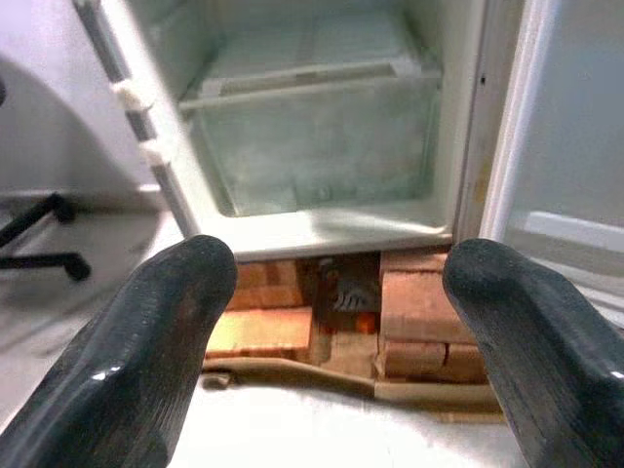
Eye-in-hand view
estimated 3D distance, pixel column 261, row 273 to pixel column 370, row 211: 22.5 centimeters.
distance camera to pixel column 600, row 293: 43.6 centimeters.
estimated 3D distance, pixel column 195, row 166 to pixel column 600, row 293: 56.2 centimeters.
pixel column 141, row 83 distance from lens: 48.8 centimeters.
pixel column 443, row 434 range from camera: 65.5 centimeters.
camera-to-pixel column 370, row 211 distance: 68.9 centimeters.
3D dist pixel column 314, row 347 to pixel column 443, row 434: 26.3 centimeters.
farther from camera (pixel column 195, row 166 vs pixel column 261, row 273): Pixel column 261, row 273.
